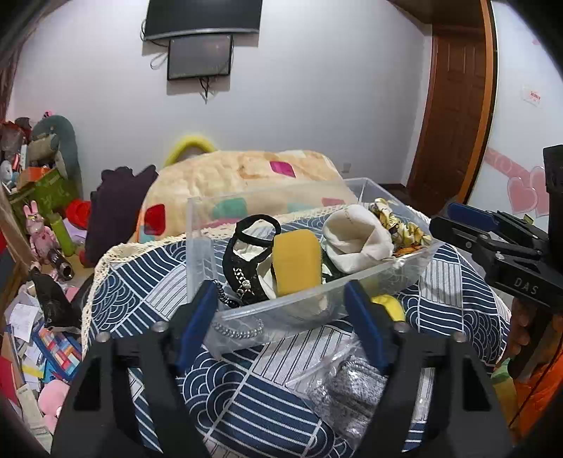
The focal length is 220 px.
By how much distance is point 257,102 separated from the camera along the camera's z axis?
127.8 cm

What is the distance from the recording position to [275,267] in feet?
0.615

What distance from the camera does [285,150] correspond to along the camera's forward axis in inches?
61.27

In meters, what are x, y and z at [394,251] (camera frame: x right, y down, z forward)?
(0.109, 0.022, 0.189)

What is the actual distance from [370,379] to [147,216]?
2.008ft

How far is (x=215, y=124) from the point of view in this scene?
1.275 meters

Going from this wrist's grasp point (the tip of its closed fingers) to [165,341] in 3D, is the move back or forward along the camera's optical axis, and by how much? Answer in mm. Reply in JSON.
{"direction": "back", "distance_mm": 66}

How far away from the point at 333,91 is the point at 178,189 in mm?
1405

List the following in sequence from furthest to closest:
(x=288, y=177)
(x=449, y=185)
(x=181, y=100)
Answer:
(x=449, y=185) → (x=181, y=100) → (x=288, y=177)

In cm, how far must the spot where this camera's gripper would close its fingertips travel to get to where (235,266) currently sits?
7.8

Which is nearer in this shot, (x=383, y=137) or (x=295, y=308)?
(x=295, y=308)

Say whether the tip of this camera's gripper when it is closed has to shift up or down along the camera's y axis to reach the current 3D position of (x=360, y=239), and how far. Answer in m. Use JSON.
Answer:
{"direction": "up", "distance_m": 0.024}

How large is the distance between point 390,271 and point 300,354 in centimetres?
10.7

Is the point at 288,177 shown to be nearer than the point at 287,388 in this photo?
No

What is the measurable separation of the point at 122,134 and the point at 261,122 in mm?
979

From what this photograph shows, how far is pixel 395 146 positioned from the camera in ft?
6.181

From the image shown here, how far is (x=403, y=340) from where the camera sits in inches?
2.46

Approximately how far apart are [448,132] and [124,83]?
8.557 ft

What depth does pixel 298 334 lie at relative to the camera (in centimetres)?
18.5

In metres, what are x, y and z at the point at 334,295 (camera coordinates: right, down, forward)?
(0.039, 0.051, 0.155)

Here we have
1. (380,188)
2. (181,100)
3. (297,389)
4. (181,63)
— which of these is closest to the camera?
(297,389)

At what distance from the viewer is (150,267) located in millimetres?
244

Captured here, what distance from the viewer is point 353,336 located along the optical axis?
182 millimetres

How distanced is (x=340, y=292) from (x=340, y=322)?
5.9 centimetres

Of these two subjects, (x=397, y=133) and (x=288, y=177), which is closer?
(x=288, y=177)

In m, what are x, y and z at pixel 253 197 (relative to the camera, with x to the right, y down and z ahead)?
(-0.035, -0.037, 0.262)

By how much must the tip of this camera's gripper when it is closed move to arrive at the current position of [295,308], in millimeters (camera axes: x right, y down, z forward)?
(10, 22, 15)
